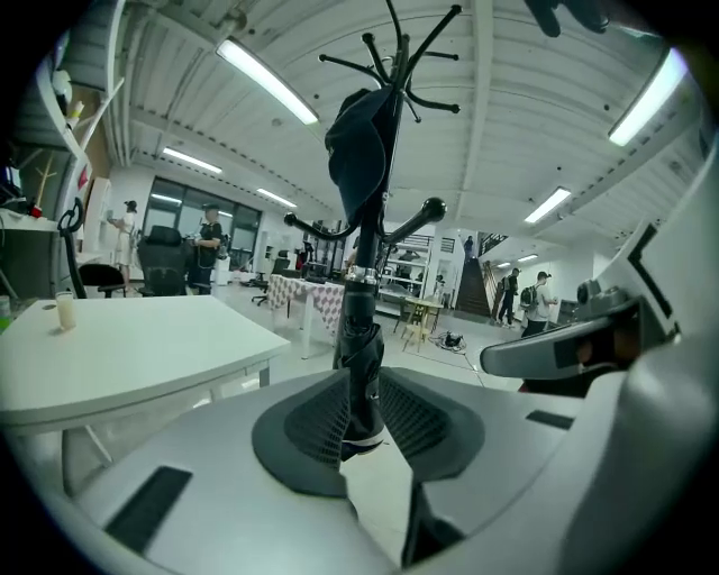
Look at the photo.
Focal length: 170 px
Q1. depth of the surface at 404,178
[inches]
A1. 106.8 inches.

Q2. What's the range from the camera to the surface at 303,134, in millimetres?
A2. 1937 millimetres.

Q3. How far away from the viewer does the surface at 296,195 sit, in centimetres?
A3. 398.6 centimetres.

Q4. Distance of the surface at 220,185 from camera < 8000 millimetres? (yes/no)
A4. Yes.

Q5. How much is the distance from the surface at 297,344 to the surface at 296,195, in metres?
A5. 3.837 metres.

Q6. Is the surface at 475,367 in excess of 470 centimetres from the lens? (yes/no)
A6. No.

